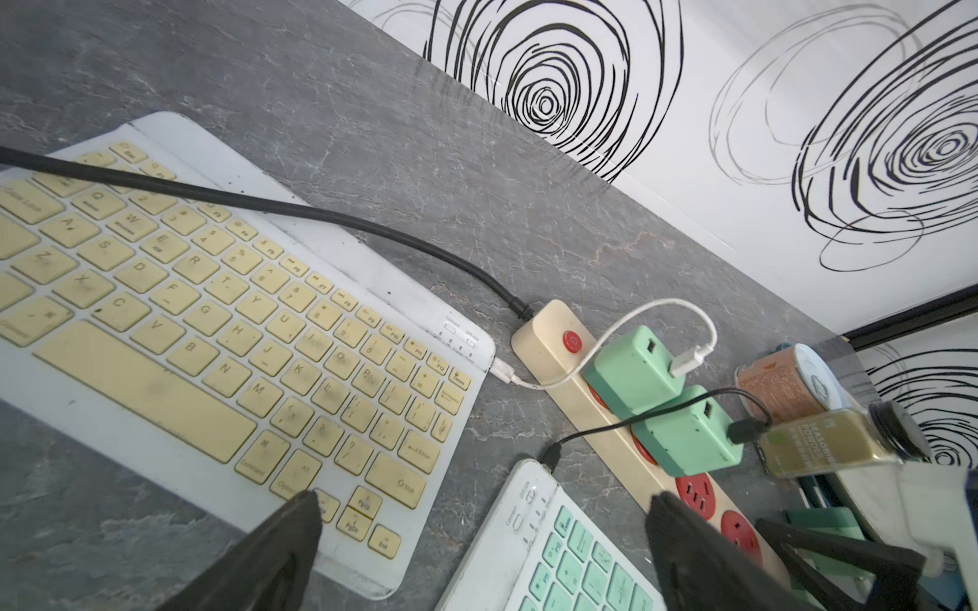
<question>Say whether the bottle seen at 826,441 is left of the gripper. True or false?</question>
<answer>False.</answer>
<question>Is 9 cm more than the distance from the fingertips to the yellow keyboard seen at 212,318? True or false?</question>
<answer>False.</answer>
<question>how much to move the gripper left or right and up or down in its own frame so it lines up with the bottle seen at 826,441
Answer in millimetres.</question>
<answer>298 mm right, then 143 mm down.</answer>
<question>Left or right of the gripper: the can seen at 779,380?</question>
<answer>Right.</answer>
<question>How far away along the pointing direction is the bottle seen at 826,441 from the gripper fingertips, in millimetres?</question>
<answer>154 mm.</answer>
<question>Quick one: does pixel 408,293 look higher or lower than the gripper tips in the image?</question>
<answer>Higher.</answer>
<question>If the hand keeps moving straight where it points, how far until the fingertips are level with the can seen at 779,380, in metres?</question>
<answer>0.216 m.</answer>
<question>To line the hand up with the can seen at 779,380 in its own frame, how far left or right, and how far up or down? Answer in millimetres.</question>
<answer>298 mm right, then 128 mm down.</answer>
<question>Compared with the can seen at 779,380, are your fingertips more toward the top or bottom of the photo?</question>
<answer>Bottom.</answer>
